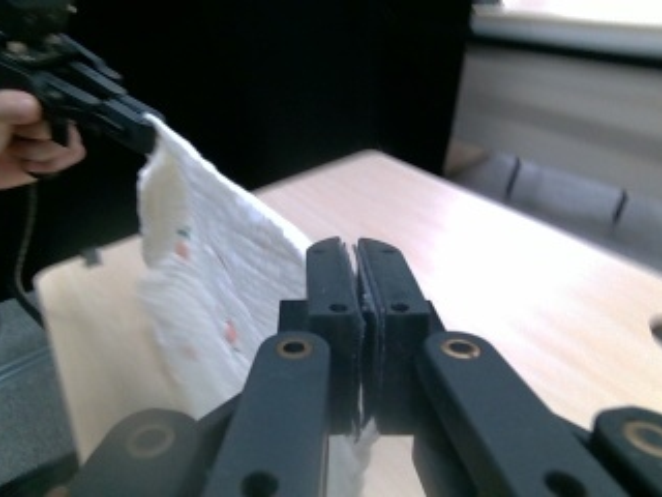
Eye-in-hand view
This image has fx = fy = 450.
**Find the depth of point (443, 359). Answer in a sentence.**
From the viewpoint of this photo, point (443, 359) is 67 mm away.

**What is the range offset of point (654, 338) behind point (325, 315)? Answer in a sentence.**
Along the viewing axis, point (654, 338) lies beyond point (325, 315) by 373 mm.

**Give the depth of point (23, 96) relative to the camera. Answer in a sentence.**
The scene depth at point (23, 96) is 321 mm.

